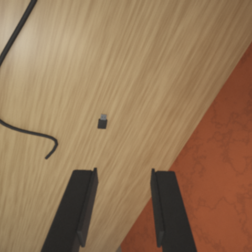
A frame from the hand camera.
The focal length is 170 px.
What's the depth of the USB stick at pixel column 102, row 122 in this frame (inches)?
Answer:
14.4
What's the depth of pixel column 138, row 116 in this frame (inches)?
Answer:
15.3
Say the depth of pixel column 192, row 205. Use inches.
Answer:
21.1
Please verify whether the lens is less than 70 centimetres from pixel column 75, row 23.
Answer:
Yes.
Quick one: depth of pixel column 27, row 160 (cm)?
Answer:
38.0
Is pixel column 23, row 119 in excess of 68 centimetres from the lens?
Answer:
No.
